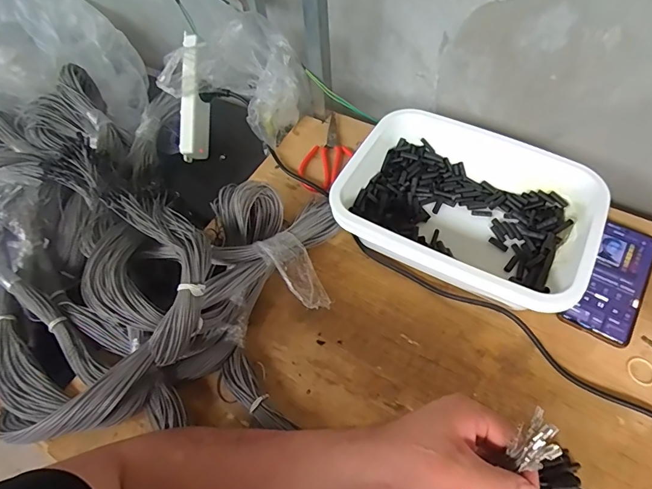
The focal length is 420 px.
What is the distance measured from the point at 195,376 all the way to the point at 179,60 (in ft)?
1.60

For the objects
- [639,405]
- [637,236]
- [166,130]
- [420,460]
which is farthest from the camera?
[166,130]

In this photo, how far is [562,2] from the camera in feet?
1.58

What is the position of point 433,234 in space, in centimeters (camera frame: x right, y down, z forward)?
(13.8, -1.2, 53.5)

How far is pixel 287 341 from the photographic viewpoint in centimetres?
49.8

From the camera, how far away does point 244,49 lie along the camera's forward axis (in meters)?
0.62

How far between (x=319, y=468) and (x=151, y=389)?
0.22 m

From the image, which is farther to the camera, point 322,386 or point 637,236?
point 637,236

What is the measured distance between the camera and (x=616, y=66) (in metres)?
0.50

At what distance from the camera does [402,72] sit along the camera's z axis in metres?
0.66

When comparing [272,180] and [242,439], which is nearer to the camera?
[242,439]

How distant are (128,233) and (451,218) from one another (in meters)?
0.42

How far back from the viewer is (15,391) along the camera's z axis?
0.48m

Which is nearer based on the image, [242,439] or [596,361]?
[242,439]

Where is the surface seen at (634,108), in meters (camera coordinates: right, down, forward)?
(0.382, -0.168, 0.516)

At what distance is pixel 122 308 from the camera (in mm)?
428

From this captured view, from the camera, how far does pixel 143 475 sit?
348 millimetres

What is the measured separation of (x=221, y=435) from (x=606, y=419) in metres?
0.39

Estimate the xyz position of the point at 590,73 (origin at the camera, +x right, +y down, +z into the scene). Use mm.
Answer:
(329, -213, 520)

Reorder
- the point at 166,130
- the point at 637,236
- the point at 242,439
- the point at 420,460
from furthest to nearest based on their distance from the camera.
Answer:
the point at 166,130 > the point at 637,236 > the point at 242,439 > the point at 420,460

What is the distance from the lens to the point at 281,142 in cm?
67.7

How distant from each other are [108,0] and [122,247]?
2.383 feet

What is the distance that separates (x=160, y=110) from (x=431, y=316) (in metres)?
0.55
